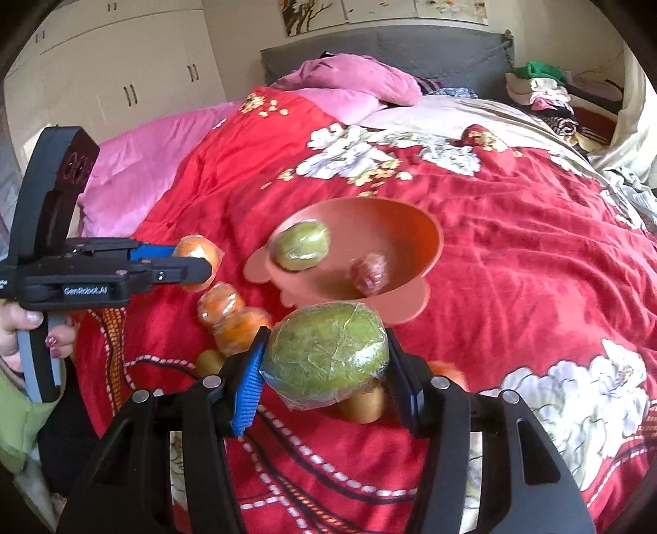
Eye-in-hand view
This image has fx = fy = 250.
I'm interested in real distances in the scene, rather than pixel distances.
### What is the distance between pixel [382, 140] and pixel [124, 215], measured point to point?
approx. 52.4cm

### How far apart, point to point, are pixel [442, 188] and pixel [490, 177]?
approx. 10.8cm

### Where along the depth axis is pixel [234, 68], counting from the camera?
approx. 189.1cm

